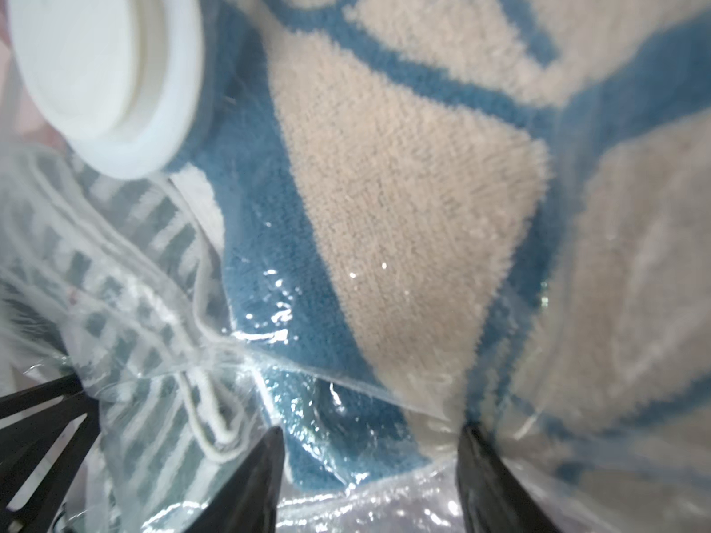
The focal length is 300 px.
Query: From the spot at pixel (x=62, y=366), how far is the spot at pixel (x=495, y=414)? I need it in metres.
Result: About 0.248 meters, straight-line.
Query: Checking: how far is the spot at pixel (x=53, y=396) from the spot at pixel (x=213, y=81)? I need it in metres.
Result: I get 0.197 meters.
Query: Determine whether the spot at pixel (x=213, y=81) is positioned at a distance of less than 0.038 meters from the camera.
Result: no
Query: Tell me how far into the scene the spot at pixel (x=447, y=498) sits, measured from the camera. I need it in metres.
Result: It's 0.102 meters away.
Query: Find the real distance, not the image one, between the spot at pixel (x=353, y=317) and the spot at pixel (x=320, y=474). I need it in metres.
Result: It comes to 0.058 meters.
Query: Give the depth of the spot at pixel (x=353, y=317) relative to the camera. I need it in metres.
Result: Roughly 0.087 meters.
